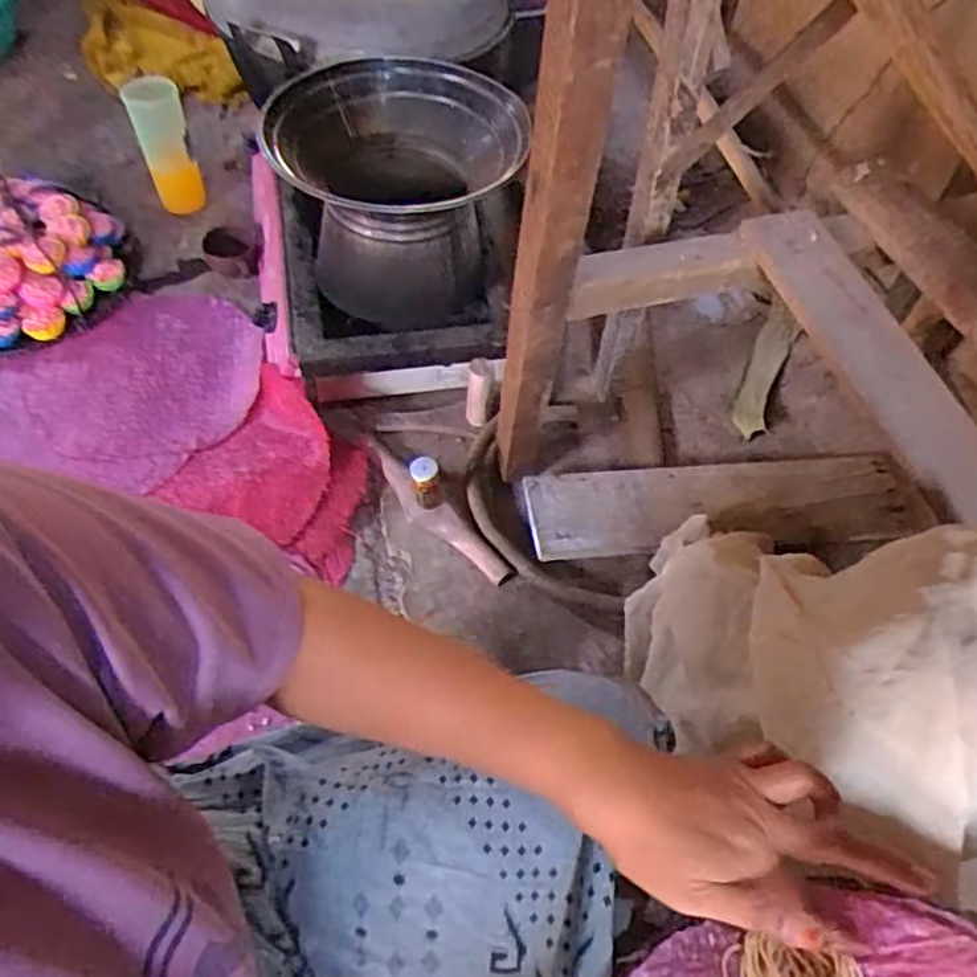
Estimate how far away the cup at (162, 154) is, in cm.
124.1
